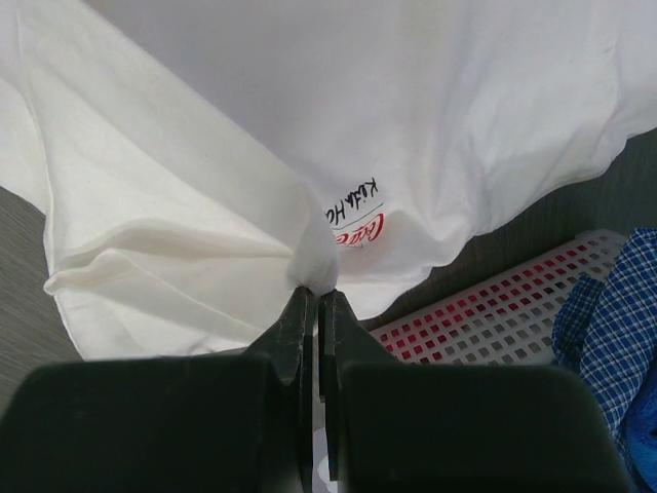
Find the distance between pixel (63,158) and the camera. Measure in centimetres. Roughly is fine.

18 cm

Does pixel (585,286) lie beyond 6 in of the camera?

Yes

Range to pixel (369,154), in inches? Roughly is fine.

10 in

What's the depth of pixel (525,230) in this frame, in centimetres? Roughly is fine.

34 cm

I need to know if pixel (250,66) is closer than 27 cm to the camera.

Yes

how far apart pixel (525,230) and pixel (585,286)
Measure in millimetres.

93 mm

